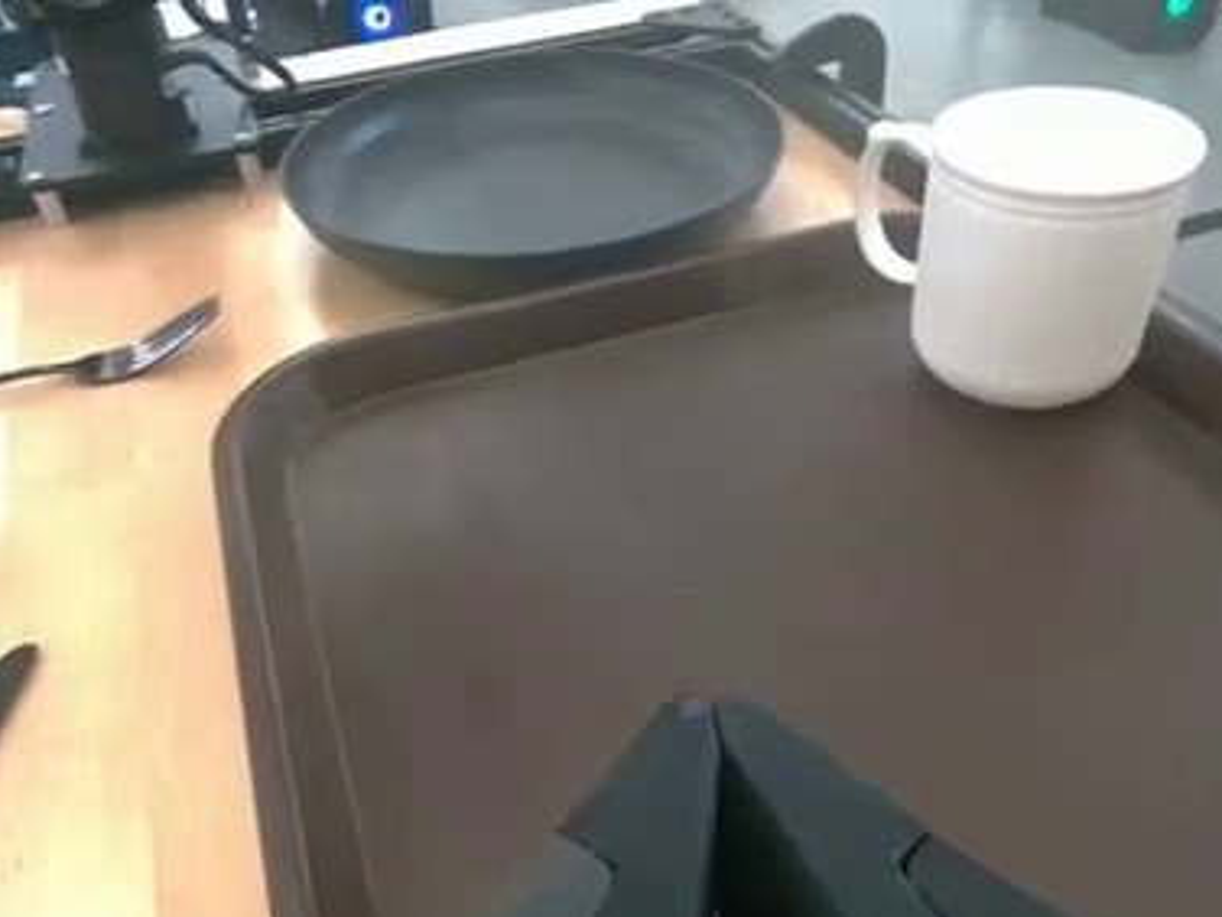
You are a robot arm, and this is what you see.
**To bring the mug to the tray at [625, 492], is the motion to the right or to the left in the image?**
Left

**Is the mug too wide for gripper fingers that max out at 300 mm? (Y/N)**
N

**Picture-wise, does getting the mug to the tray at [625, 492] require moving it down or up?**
Down

